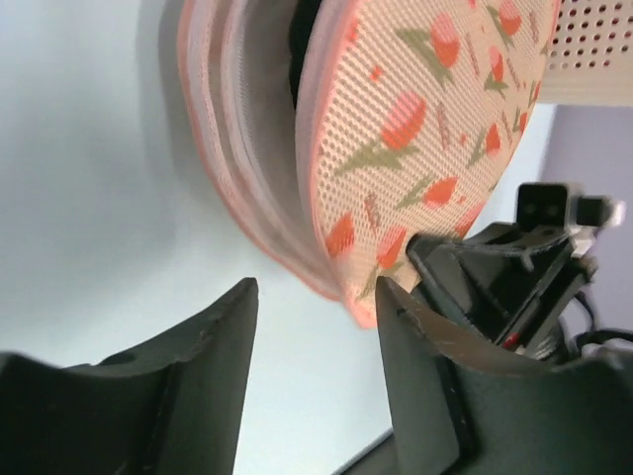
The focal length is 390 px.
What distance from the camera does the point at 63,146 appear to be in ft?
0.402

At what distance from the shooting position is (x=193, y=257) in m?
0.167

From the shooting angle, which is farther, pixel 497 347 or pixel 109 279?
pixel 109 279

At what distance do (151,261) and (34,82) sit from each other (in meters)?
0.070

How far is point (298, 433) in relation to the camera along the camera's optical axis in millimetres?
264

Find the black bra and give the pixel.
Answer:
[297, 59]

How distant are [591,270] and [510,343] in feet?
0.265

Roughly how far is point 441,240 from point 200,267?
131mm

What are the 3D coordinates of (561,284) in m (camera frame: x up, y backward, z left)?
(-0.029, -0.249, -0.163)

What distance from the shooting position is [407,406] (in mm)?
96

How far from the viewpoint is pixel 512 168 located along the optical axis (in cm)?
53.3

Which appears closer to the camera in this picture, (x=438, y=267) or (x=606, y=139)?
(x=438, y=267)

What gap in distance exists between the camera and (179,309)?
16.8 centimetres

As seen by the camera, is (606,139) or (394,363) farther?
(606,139)

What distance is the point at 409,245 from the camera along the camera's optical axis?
0.201 m

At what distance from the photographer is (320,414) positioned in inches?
11.07

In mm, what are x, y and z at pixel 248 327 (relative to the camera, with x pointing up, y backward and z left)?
(-29, -128, 21)

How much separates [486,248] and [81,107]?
216 millimetres
